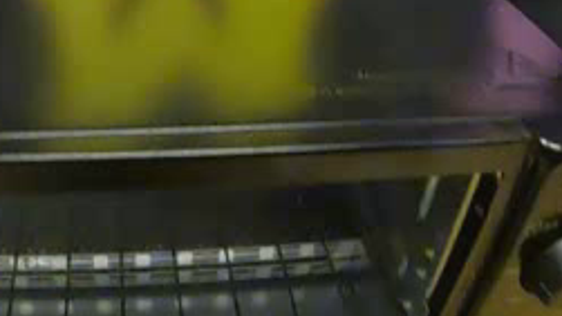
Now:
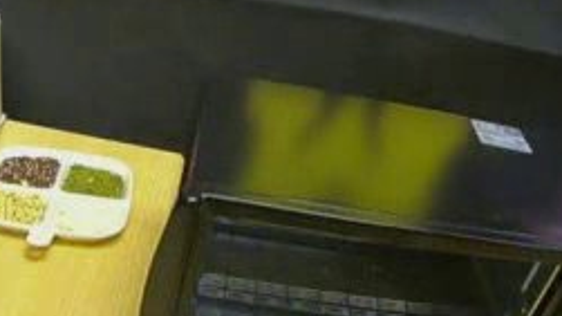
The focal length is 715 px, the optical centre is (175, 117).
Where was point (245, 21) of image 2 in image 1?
out of view
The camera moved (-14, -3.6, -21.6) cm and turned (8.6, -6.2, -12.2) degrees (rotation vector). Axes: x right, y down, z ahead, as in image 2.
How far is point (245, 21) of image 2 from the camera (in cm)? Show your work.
In image 1: out of view, so can't triangulate
Depth ≈ 85.7 cm
